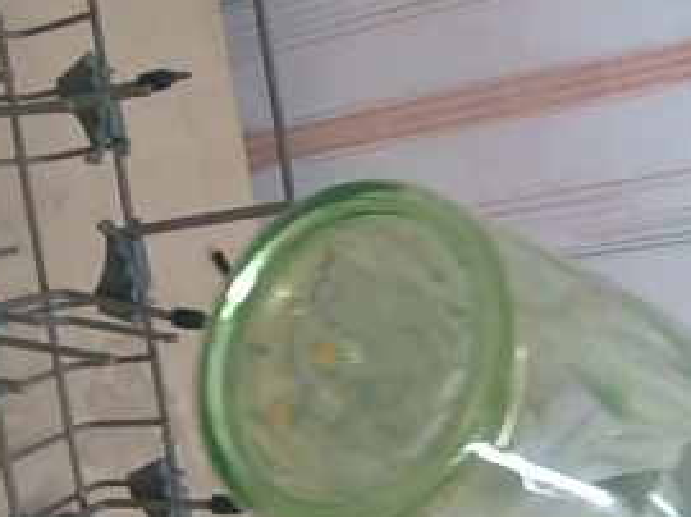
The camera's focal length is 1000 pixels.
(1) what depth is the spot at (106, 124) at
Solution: 43 centimeters.
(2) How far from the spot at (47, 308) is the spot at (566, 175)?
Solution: 41 centimeters.
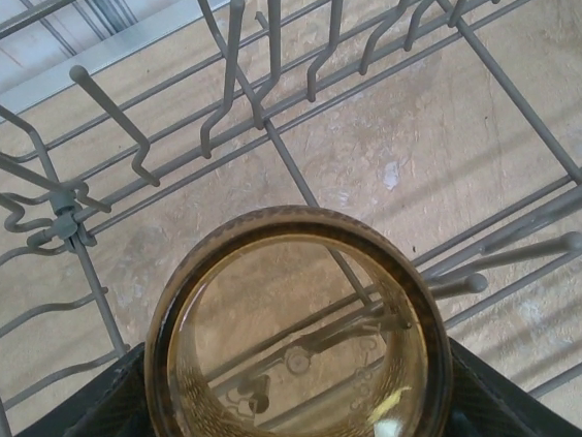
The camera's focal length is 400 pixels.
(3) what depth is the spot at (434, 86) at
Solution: 24 centimeters.
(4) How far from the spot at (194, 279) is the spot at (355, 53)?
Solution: 21 centimeters.
